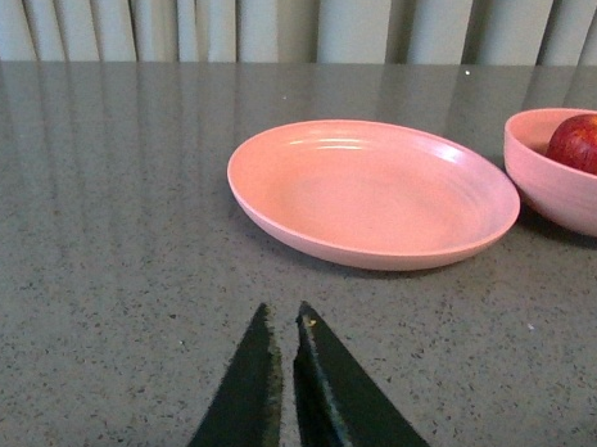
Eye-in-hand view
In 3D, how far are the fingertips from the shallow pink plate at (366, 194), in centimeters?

Straight-line range from the fingertips to the shallow pink plate at (366, 194): 29.1 cm.

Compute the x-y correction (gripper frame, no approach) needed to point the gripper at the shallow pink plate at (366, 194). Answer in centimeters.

To line the gripper up with the shallow pink plate at (366, 194) in its own frame, it should move 9.3 cm right and 11.5 cm down.

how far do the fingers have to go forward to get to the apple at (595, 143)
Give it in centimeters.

Measured along the approach axis, the fingertips are short of the apple at (595, 143) by 22.5 cm.

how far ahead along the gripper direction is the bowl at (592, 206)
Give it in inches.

Along the tool axis, the bowl at (592, 206) sits beyond the tool tip by 7.1 in.

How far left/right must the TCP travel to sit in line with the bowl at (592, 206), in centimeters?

The off-center distance of the bowl at (592, 206) from the gripper centerline is 20.5 cm right.

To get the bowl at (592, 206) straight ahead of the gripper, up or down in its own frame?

For pointing at the bowl at (592, 206), the required vertical shift in the gripper's own frame is down.

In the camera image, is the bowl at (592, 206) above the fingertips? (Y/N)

Y.

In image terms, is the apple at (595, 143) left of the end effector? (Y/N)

N

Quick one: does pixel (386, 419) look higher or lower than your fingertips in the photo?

Pixel (386, 419) is lower in the photo.

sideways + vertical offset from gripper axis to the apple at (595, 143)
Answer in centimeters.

To line the gripper up with the apple at (595, 143) in its own frame, it should move 22.8 cm right and 6.2 cm down.

